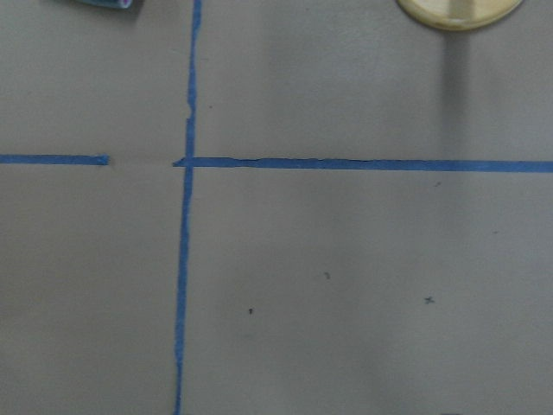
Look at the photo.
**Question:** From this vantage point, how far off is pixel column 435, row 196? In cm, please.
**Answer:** 36.5 centimeters.

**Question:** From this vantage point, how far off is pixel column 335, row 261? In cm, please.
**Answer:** 37.8 centimeters.

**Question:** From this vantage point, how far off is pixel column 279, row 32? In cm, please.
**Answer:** 40.7 centimeters.

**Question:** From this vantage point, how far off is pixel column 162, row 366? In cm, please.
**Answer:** 40.6 centimeters.

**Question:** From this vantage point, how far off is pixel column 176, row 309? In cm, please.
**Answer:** 40.8 centimeters.

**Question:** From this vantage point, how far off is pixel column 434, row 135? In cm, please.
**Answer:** 36.9 centimeters.

